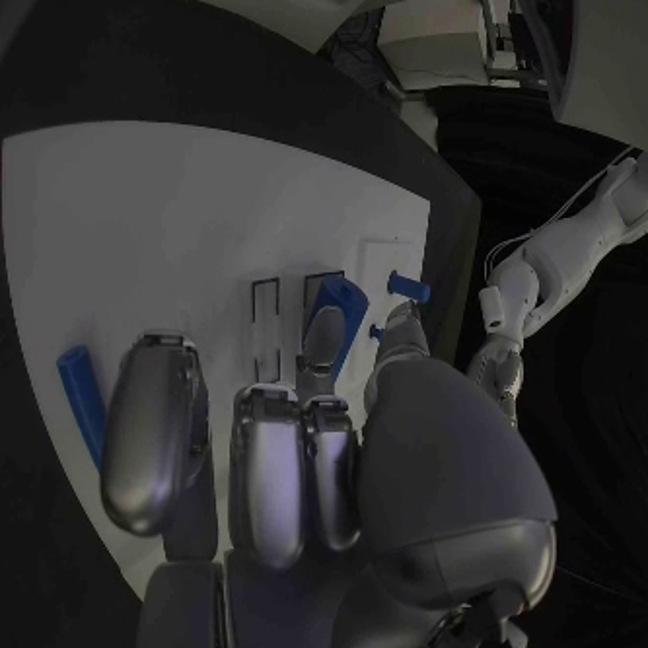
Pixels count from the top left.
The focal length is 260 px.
point (230, 253) camera distance	15 cm
distance between point (448, 240) and point (273, 94)	37 cm
spatial distance point (329, 76) to point (187, 133)	12 cm
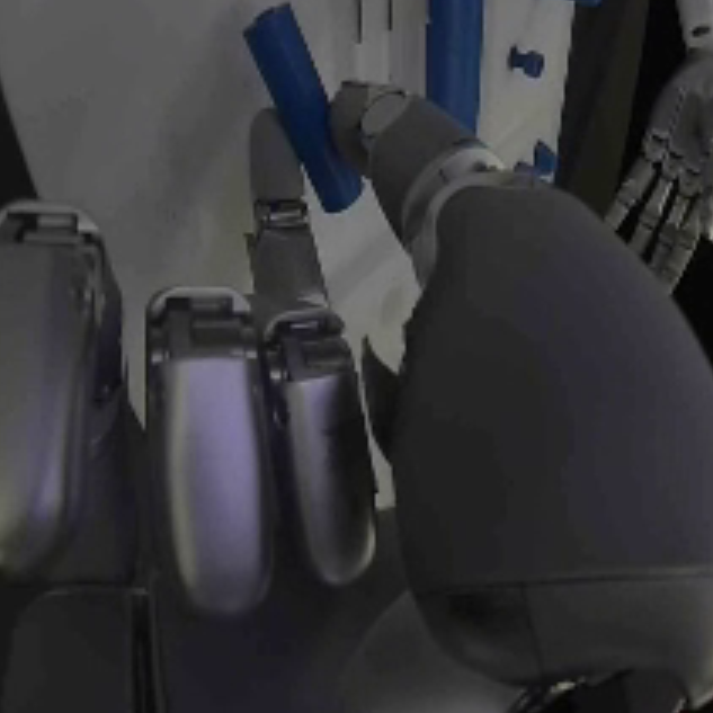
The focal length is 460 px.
point (339, 241) camera distance	21 cm
distance between point (596, 96) and point (552, 62)	16 cm
spatial distance point (542, 106) to point (586, 1)	9 cm
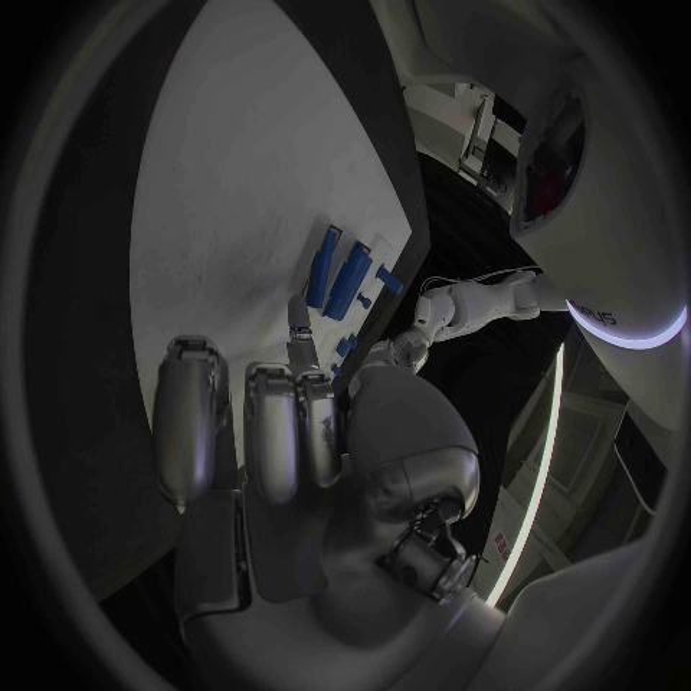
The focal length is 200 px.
point (422, 241) camera distance	48 cm
distance between point (422, 241) and point (248, 241)	51 cm
spatial distance point (333, 278) to point (248, 267)	10 cm
